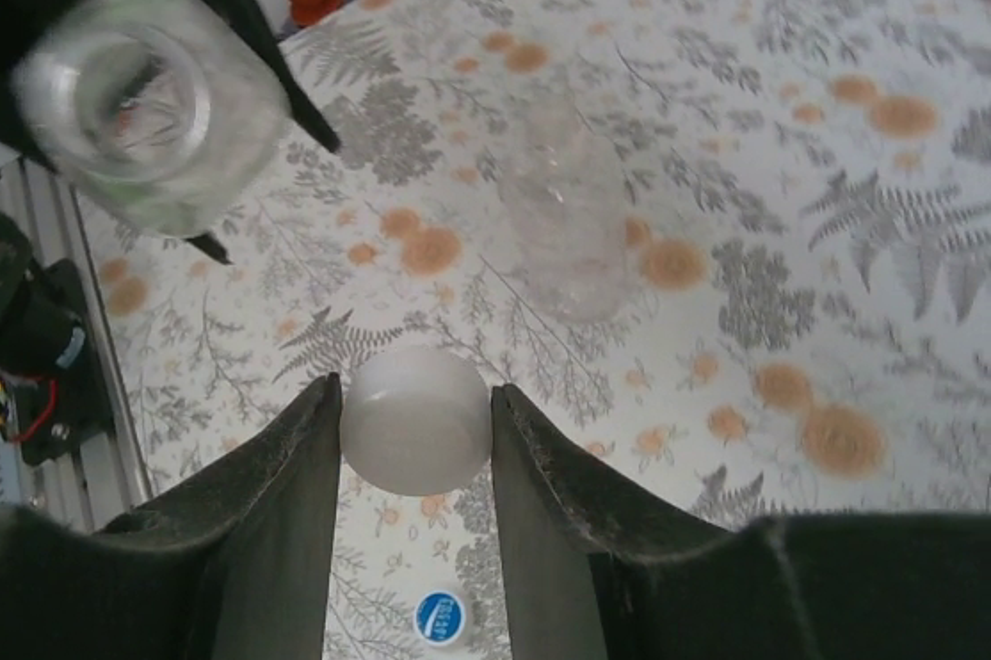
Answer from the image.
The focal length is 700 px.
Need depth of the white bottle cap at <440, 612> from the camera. 0.37 m
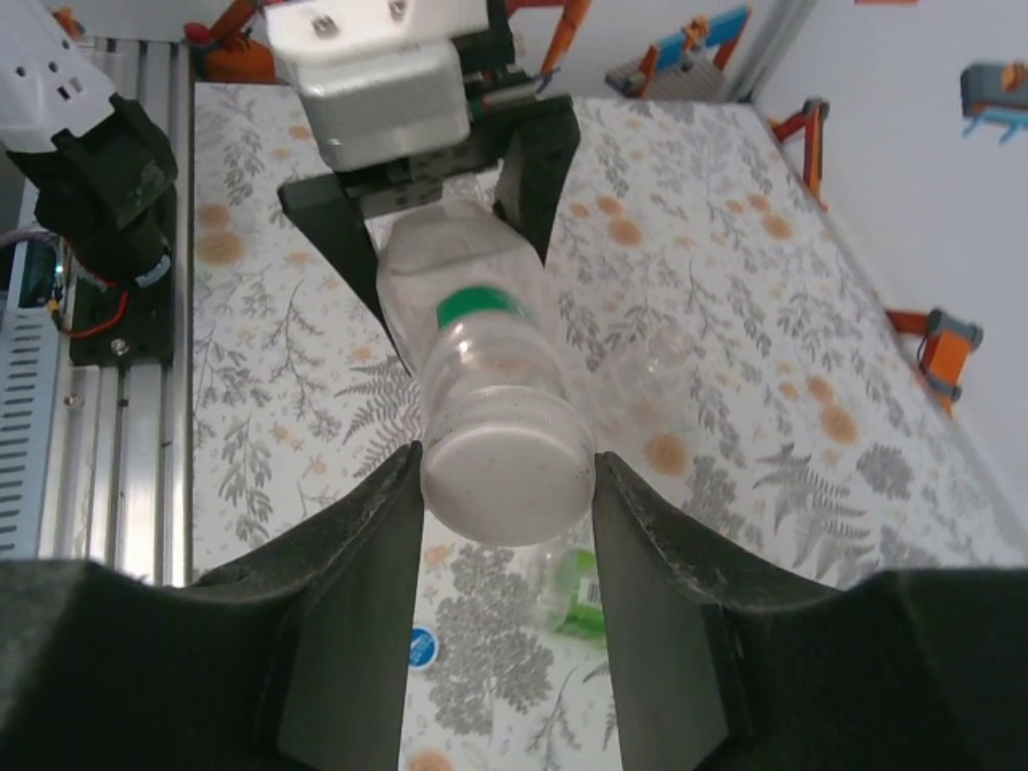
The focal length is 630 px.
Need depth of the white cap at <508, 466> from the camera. 0.13 m
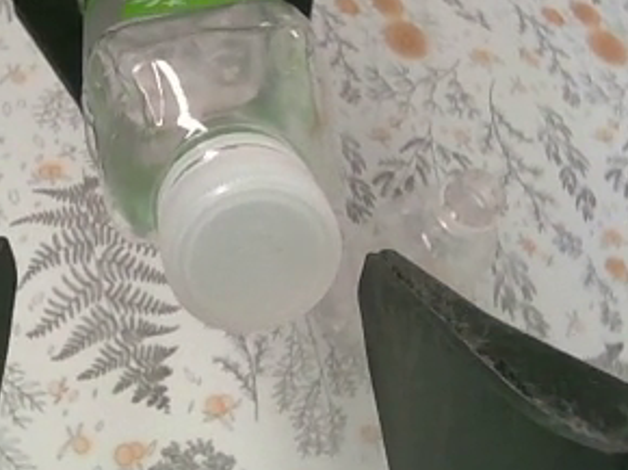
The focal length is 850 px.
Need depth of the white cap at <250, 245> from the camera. 0.15 m
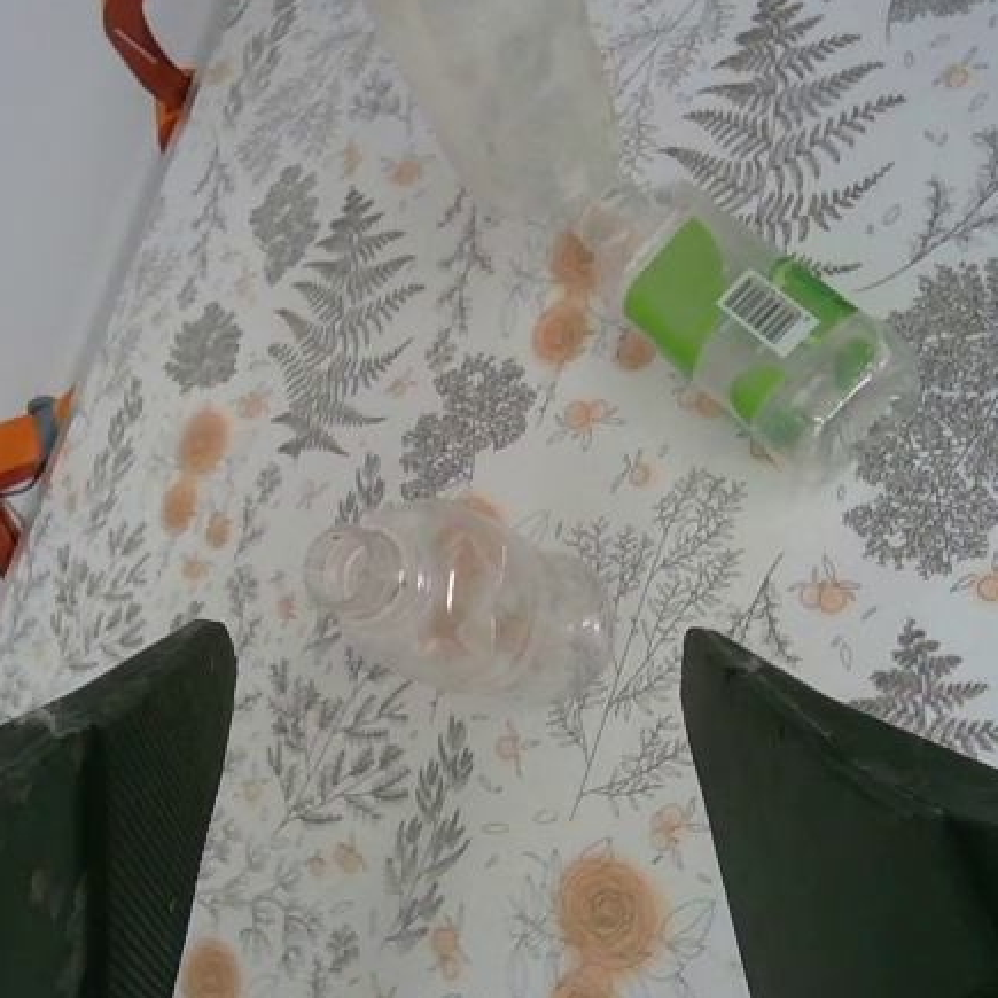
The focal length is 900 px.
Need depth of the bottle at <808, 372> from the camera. 0.31 m
